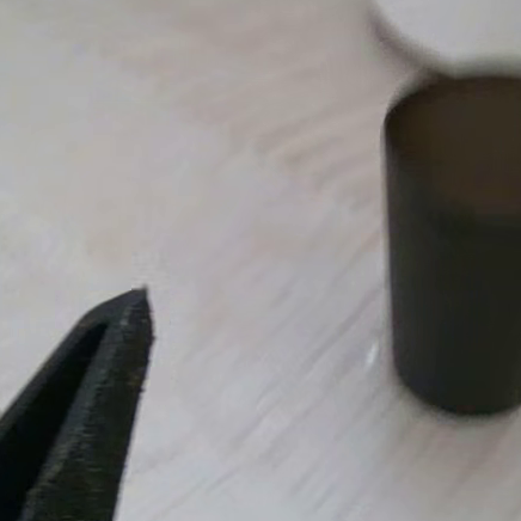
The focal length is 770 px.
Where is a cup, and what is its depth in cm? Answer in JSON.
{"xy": [495, 237], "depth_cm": 22.2}
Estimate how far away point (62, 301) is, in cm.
35.0
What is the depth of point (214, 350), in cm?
33.1
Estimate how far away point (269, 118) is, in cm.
44.2
